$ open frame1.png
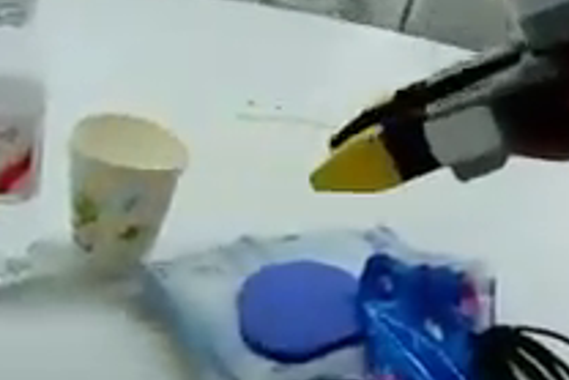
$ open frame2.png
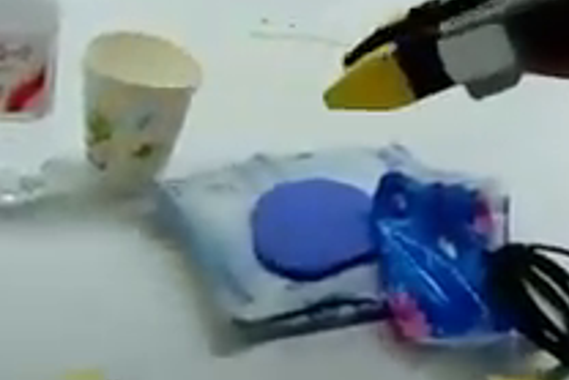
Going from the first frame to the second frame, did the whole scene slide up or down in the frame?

up

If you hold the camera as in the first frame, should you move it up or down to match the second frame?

down

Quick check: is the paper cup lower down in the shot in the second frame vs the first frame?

no

